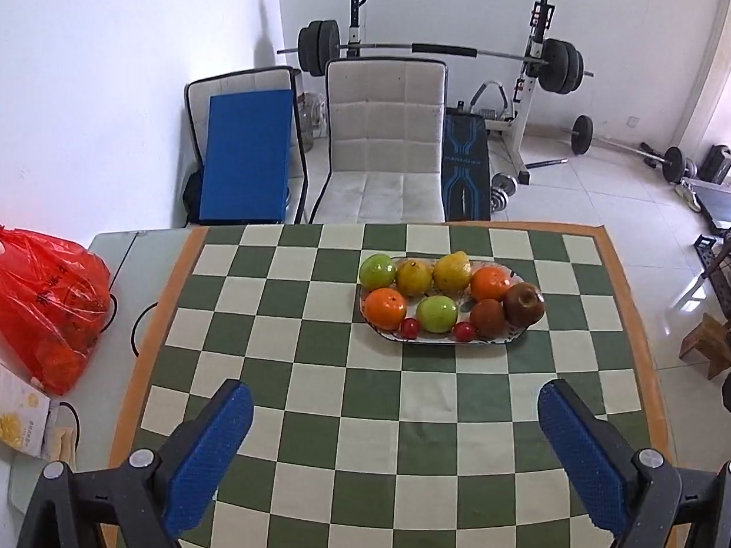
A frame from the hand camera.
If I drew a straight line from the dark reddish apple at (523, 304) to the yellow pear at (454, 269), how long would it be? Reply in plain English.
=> Roughly 116 millimetres in a straight line.
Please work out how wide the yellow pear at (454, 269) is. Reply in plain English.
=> Around 63 millimetres across.
